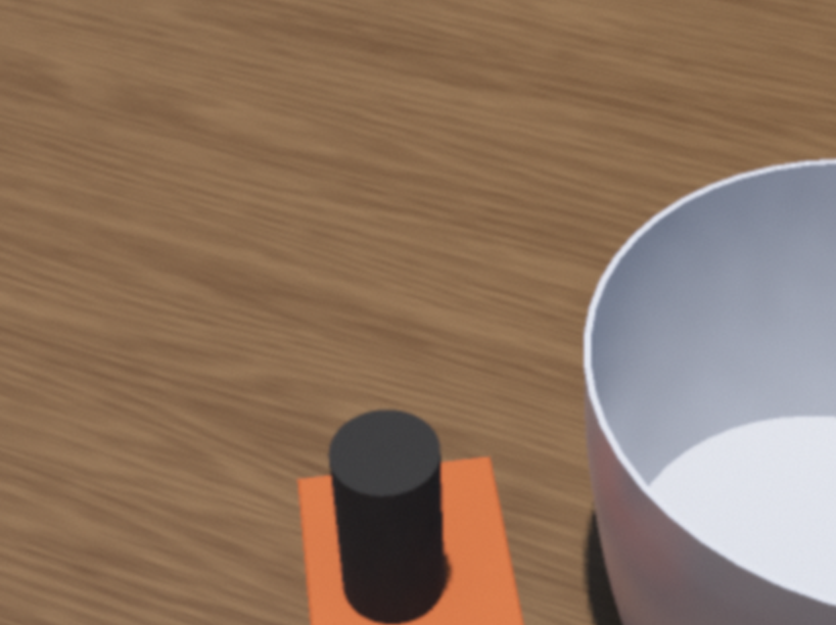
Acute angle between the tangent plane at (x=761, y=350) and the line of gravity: 10°
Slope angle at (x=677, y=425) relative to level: 78°
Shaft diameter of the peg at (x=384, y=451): 2.1 centimeters
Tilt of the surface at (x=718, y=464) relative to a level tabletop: 0°
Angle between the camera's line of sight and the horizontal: 45°
